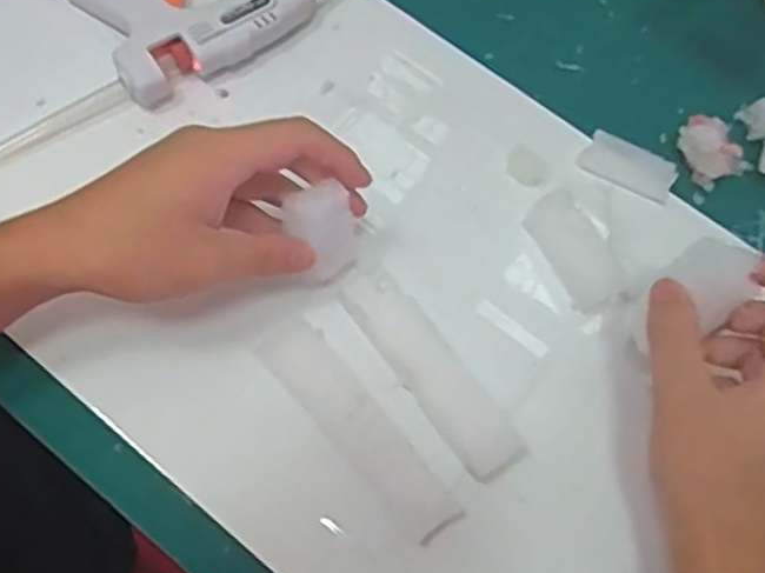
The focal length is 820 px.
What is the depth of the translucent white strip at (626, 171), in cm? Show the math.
Endpoints: (585, 147), (671, 186)
Actual span ≈ 5.4 cm
Span in pixels = √((671 - 585)² + (186 - 147)²) = 94 px
Distance = focal length · actual span / span in pixels = 820 · 5.4 / 94 = 47.1 cm
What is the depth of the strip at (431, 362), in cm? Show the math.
Endpoints: (354, 275), (505, 466)
Actual span ≈ 12.1 cm
Span in pixels = √((505 - 354)² + (466 - 275)²) = 243 px
Distance = focal length · actual span / span in pixels = 820 · 12.1 / 243 = 40.8 cm
